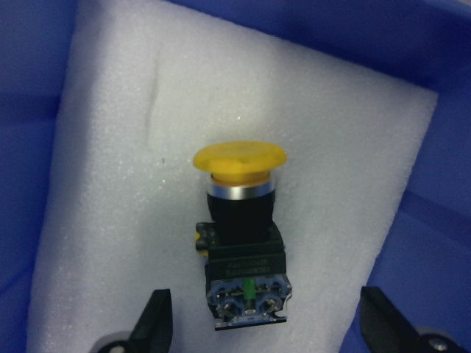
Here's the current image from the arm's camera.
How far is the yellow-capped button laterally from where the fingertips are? left: 1.2 centimetres
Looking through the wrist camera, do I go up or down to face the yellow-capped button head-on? up
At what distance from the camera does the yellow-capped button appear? 12.6 centimetres
